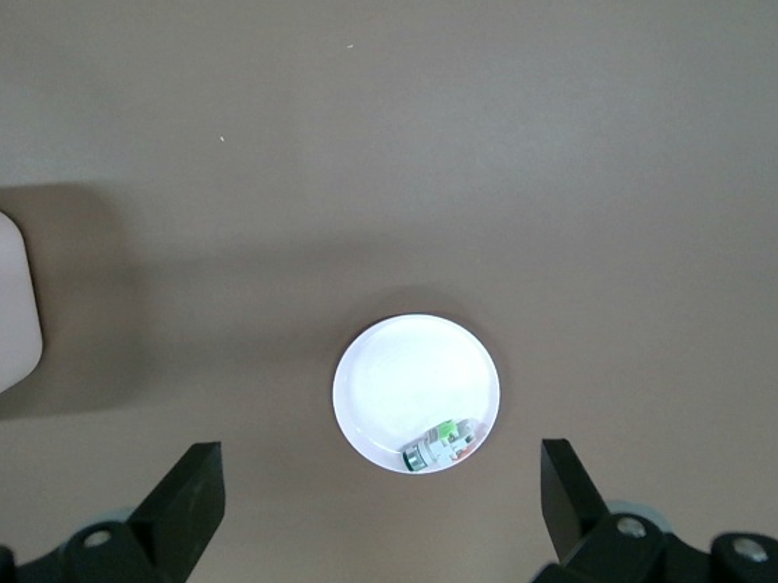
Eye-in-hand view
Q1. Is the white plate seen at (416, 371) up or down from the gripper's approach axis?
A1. down

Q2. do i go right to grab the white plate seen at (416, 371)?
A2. yes

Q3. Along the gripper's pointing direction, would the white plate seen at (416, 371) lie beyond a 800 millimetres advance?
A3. no

